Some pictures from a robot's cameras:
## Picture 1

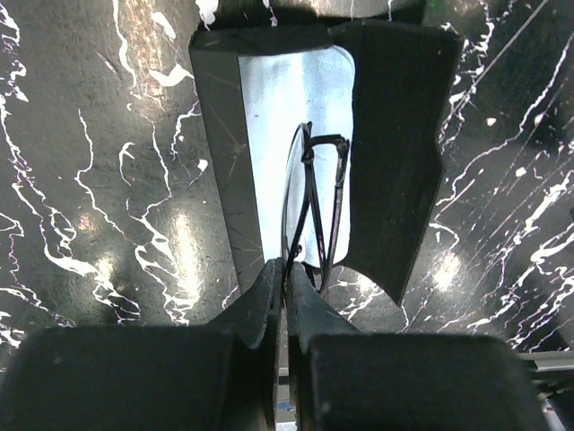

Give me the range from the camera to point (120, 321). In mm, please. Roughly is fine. 281 millimeters
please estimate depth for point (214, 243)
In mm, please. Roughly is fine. 229 millimeters
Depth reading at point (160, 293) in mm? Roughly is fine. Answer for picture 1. 260 millimeters
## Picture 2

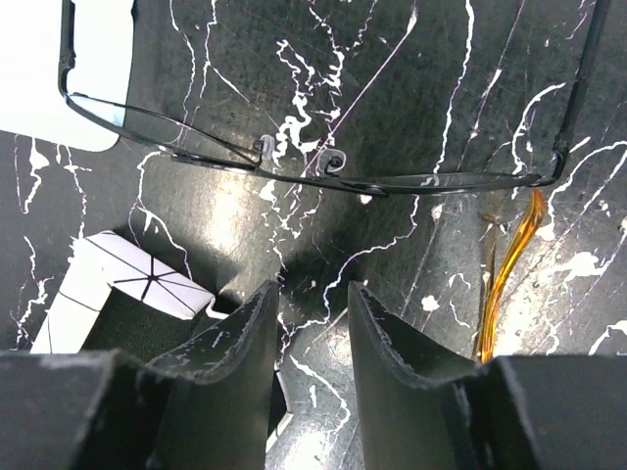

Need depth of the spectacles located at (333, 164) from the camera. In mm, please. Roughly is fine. 142 millimeters
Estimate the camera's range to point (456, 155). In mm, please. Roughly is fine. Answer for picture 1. 198 millimeters
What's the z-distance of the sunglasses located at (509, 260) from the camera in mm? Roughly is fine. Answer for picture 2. 141 millimeters
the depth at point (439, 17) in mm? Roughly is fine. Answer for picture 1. 147 millimeters
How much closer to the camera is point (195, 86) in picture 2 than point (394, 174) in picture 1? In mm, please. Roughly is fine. 32 millimeters
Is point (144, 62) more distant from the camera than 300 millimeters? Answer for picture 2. no
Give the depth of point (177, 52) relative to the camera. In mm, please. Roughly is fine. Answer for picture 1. 147 millimeters
